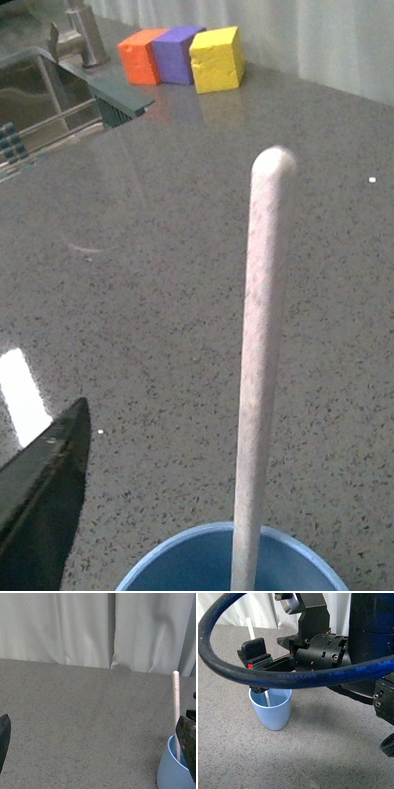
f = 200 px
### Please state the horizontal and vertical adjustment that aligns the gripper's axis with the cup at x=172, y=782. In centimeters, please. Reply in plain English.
Go 14.1 cm right and 21.0 cm down.

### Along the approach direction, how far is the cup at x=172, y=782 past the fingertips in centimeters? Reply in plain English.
10.6 cm.

